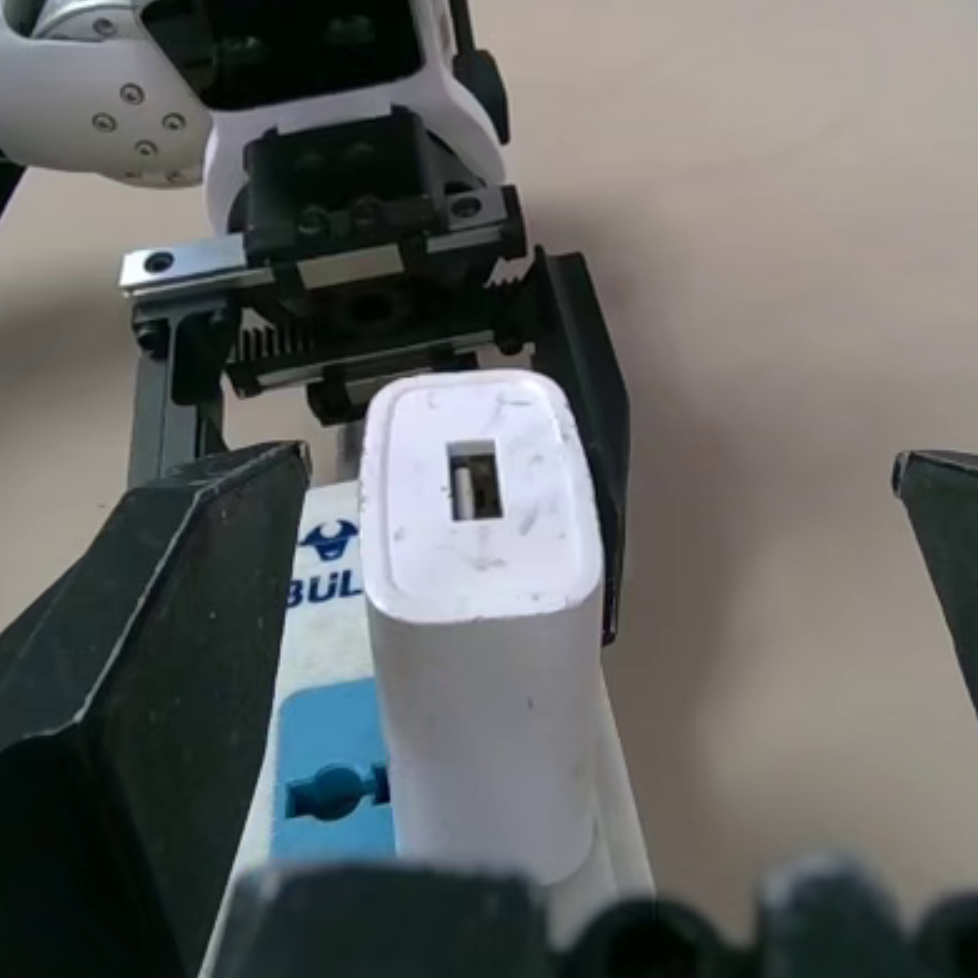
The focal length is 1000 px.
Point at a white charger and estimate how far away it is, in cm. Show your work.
Location: (481, 534)
Endpoints: (371, 626), (599, 626)
Size in pixels = 599 - 371 = 228 px
Actual size ≈ 2.4 cm
Depth = focal length · actual size / size in pixels = 1000 · 2.4 / 228 = 10.5 cm
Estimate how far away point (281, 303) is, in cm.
19.4
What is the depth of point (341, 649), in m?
0.16
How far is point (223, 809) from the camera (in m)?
0.08
